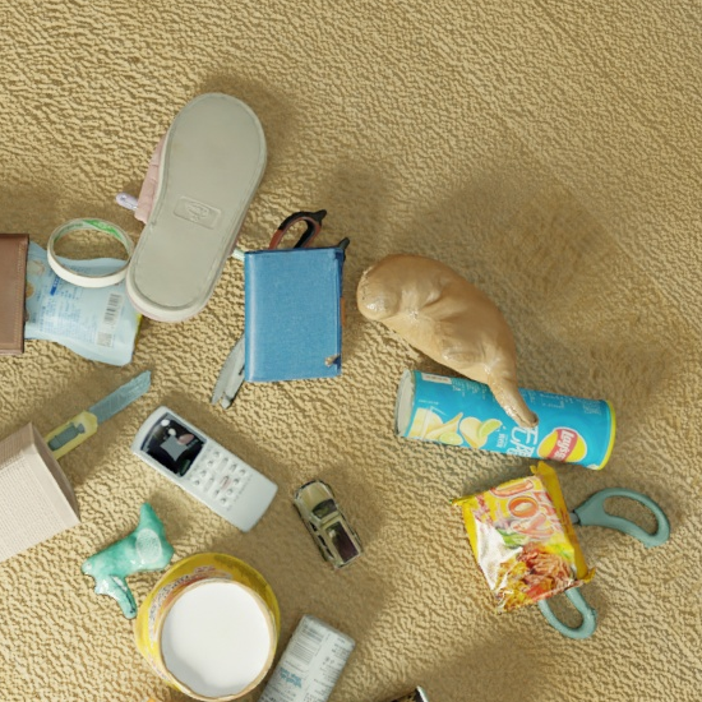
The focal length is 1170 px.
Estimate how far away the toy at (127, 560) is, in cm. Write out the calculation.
Edges: (95, 592), (163, 525)
True span across the view ≈ 9.3 cm
Span in the image = sqrt((163 - 95)^2 + (592 - 525)^2) = 95 px
Distance from the camera = focal length * true span / span in the image = 1170 * 9.3 / 95 = 114.5 cm
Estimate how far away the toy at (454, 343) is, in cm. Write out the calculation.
Edges: (355, 290), (537, 418)
True span across the view ≈ 21.9 cm
Span in the image = sqrt((537 - 355)^2 + (418 - 290)^2) = 223 px
Distance from the camera = focal length * true span / span in the image = 1170 * 21.9 / 223 = 114.9 cm
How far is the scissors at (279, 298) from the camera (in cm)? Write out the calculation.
Edges: (325, 210), (212, 403)
True span across the view ≈ 22.7 cm
Span in the image = sqrt((325 - 212)^2 + (403 - 210)^2) = 224 px
Distance from the camera = focal length * true span / span in the image = 1170 * 22.7 / 224 = 118.6 cm
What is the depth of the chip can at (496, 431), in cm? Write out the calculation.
Edges: (397, 402), (614, 437)
True span across the view ≈ 22.2 cm
Span in the image = sqrt((614 - 397)^2 + (437 - 402)^2) = 220 px
Distance from the camera = focal length * true span / span in the image = 1170 * 22.2 / 220 = 118.1 cm
